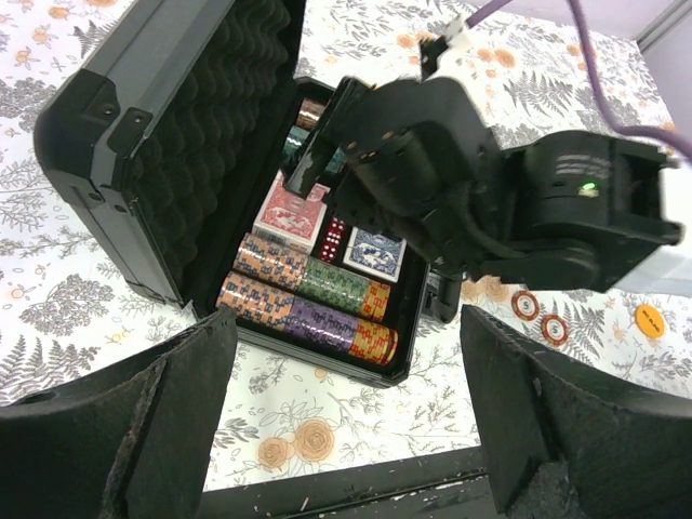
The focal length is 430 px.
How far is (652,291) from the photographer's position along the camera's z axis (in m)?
0.234

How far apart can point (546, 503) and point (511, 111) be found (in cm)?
69.2

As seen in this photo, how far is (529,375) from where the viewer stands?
0.091 metres

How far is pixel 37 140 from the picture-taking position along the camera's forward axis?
185 millimetres

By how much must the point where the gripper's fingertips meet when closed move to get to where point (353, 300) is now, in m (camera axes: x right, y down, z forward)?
(0.003, 0.020, 0.284)

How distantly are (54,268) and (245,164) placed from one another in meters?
0.207

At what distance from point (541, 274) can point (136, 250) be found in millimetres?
234

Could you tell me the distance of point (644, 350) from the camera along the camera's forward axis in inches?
22.65

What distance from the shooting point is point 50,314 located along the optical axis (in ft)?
1.264

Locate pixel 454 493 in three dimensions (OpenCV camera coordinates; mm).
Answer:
(105, 239, 431)

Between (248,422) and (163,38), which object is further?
(248,422)

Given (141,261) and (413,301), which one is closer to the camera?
(141,261)

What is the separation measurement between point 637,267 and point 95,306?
0.433m

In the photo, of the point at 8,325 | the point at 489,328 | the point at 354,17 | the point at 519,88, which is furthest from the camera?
the point at 519,88

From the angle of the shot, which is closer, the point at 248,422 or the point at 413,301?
the point at 248,422

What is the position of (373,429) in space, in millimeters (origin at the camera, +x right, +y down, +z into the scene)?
(22, 173, 433)

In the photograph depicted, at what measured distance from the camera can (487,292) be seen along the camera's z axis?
0.536m

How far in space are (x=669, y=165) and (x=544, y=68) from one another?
62.6 centimetres

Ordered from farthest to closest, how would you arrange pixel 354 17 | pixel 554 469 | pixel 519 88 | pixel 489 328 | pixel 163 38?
pixel 519 88 > pixel 354 17 > pixel 163 38 > pixel 489 328 > pixel 554 469

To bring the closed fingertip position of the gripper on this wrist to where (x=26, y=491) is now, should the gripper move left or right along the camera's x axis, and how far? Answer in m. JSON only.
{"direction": "left", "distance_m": 0.042}

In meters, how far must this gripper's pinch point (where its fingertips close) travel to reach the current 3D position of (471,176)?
0.111

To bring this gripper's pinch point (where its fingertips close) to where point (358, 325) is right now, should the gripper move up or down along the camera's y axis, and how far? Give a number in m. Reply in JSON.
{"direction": "down", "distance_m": 0.045}

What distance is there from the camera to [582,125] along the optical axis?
716 mm

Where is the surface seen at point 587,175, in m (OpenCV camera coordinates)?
(0.119, -0.043, 0.212)

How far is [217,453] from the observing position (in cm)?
38.5

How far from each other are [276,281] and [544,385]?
1.180 ft

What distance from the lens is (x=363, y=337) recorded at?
1.367 feet
